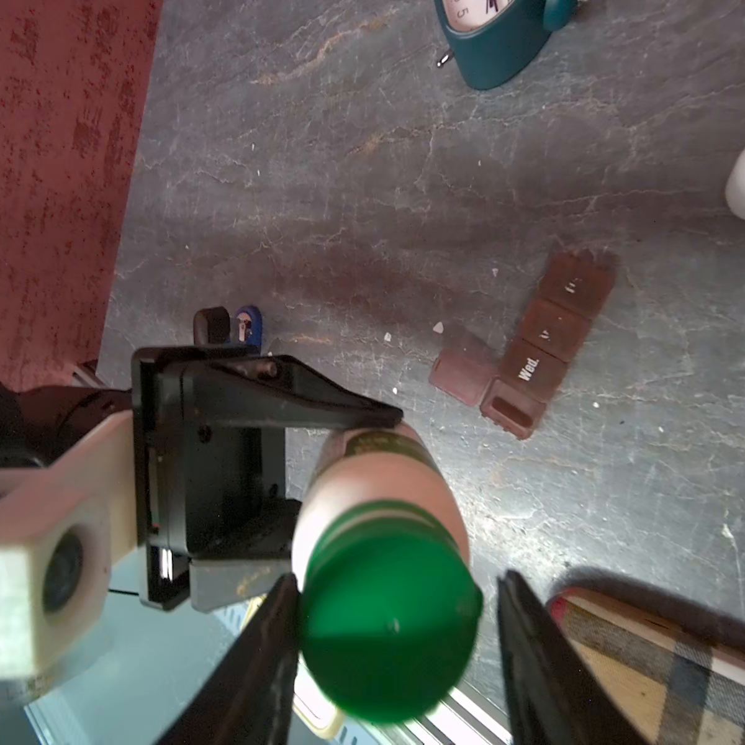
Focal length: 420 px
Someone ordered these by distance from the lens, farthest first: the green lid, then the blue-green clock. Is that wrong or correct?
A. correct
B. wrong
B

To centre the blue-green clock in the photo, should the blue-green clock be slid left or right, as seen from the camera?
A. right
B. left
B

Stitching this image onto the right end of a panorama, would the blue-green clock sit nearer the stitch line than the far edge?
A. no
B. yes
A

